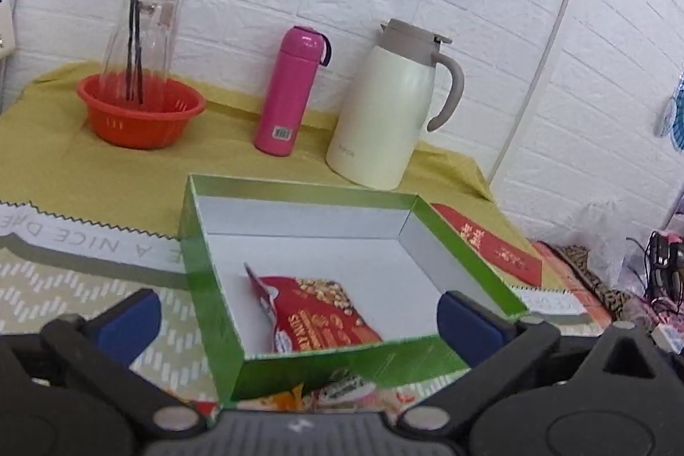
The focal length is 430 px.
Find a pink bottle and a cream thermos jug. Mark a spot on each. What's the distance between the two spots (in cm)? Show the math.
Pink bottle: at (304, 47), depth ≈ 60.1 cm
Cream thermos jug: at (387, 104), depth ≈ 62.1 cm
Gap across the image ≈ 14.7 cm
Depth gap = 62.1 - 60.1 = 2.0 cm
Total distance = sqrt(gap across the image^2 + depth gap^2) = sqrt(14.7^2 + 2.0^2) = 14.8 cm
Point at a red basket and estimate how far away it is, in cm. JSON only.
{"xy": [129, 128], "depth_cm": 51.0}
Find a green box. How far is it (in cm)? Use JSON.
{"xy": [387, 247], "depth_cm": 51.2}
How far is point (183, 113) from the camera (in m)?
0.532
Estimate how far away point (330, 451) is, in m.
0.050
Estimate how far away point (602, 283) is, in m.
0.796
